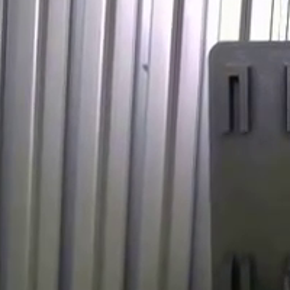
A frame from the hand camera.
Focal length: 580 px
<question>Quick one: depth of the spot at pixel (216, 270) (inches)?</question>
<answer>13.2 in</answer>
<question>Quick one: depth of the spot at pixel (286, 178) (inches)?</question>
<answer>12.7 in</answer>
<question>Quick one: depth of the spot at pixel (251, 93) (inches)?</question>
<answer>12.6 in</answer>
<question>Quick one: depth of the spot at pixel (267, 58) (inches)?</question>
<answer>12.4 in</answer>
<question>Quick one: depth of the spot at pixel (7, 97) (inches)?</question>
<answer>14.3 in</answer>
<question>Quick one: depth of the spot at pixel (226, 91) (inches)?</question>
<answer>12.3 in</answer>
